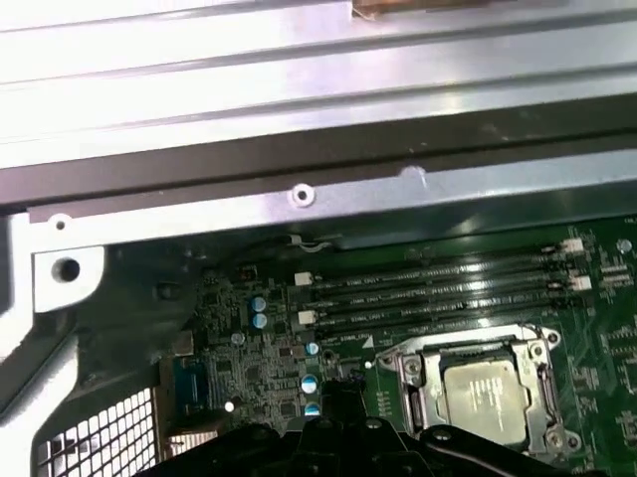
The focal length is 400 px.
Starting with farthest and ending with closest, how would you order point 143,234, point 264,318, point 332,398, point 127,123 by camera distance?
point 127,123 → point 264,318 → point 332,398 → point 143,234

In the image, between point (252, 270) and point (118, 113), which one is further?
point (118, 113)

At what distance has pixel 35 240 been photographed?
0.263 feet

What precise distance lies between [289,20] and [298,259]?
17.3 cm

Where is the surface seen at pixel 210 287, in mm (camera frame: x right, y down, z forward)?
(-62, 25, 230)

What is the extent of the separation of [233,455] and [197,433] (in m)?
0.110

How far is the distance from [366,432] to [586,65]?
289mm

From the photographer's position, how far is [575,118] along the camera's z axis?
8.2 centimetres

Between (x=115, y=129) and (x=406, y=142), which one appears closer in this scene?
(x=406, y=142)

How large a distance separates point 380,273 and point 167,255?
0.124 m

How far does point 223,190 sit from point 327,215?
0.022m

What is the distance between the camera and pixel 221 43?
27.2 cm

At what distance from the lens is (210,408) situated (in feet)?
0.717

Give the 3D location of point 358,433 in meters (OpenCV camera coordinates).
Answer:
(0.011, 0.052, 0.108)

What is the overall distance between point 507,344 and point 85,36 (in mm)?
338

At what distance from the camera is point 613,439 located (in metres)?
0.215

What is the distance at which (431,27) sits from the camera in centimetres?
27.2

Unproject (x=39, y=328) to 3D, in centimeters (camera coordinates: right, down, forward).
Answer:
(-5.8, 1.8, 8.2)

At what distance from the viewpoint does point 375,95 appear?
0.265m

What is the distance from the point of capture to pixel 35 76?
0.866 ft

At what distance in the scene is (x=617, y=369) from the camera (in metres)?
0.220

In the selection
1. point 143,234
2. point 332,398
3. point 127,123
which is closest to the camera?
point 143,234

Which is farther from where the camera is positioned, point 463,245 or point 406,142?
point 463,245
